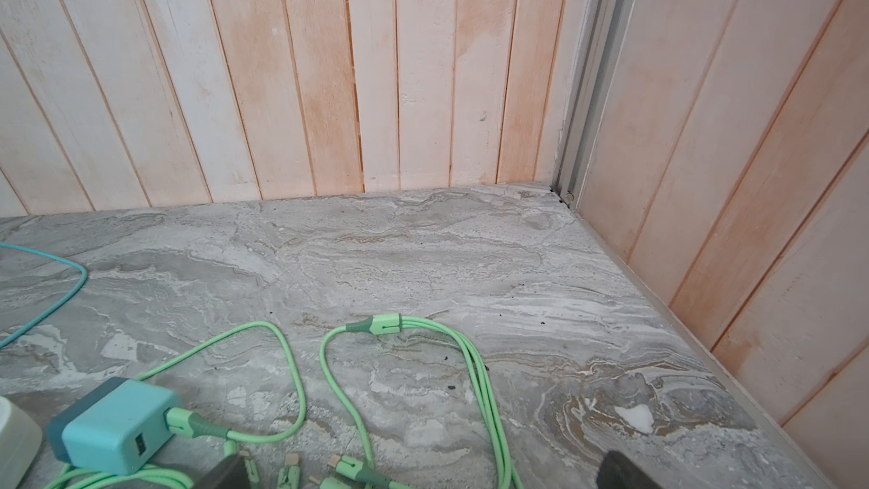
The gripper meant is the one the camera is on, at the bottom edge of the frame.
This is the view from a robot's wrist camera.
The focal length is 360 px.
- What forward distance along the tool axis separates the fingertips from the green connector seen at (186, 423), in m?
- 0.081 m
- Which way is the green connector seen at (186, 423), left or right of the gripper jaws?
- Left
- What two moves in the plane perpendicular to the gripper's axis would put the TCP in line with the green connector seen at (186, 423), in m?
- Left: 0.127 m, down: 0.075 m
